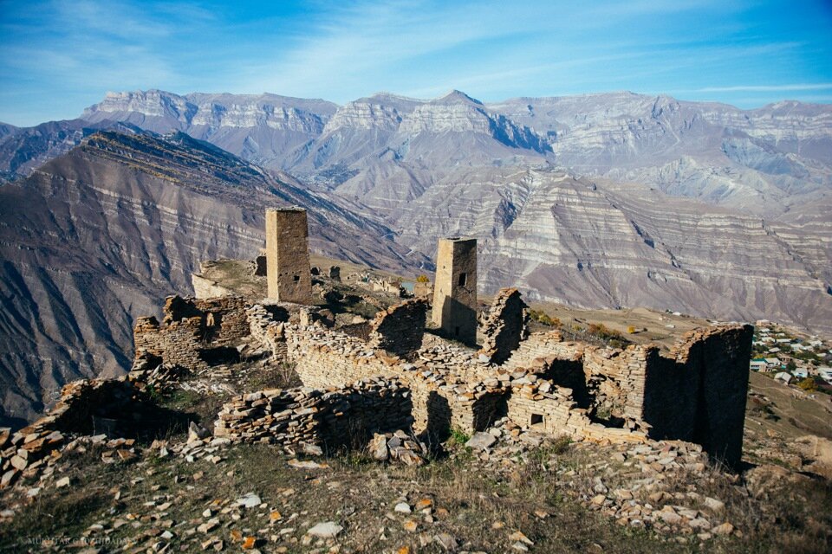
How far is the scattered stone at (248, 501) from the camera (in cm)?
643.4
